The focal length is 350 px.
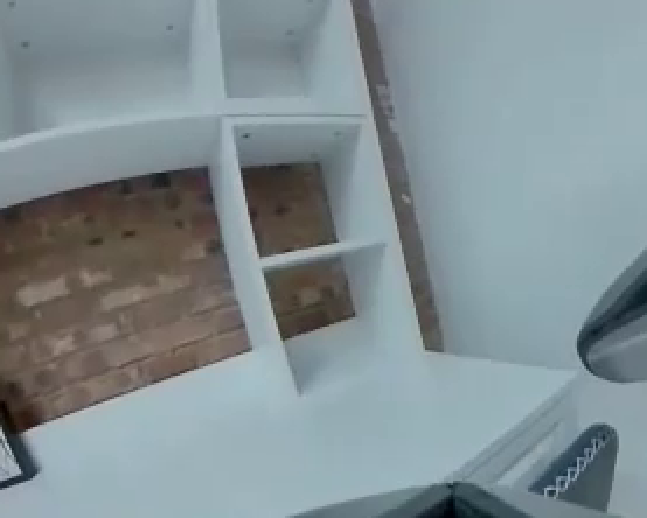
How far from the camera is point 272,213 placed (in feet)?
3.169

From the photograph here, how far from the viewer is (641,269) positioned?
0.441 feet

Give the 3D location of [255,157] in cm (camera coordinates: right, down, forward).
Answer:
(-15.6, -22.7, 82.9)

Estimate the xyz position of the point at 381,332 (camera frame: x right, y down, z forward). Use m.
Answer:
(0.132, 0.173, 0.815)

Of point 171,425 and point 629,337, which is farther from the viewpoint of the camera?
point 171,425

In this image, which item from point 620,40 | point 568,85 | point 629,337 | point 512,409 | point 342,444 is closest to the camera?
point 629,337

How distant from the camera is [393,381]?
0.593 meters

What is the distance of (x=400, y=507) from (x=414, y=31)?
49.18 inches

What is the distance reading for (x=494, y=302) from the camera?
0.903m

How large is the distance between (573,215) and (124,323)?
3.391 ft

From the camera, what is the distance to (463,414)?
1.306ft

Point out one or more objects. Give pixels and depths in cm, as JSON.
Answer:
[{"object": "white desk", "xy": [152, 498], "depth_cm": 41.2}, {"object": "chair", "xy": [582, 470], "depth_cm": 16.5}]

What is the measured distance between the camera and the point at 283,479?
0.378 metres

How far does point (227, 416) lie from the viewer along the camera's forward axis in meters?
0.637

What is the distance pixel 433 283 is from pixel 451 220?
23.8 centimetres

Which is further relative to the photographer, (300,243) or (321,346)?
(300,243)

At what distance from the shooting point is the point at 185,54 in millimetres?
843

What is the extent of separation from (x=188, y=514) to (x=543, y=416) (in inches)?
17.68
